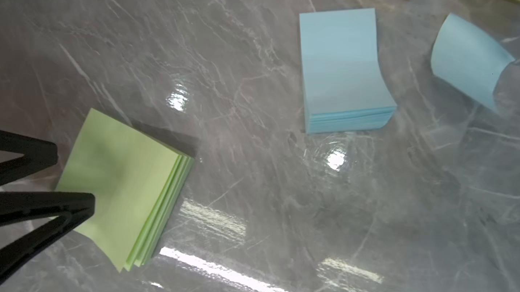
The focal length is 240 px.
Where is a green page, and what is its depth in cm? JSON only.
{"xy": [119, 165], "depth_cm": 16.8}
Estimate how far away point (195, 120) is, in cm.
17.6
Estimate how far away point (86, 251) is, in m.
0.178
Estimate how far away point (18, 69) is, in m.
0.178
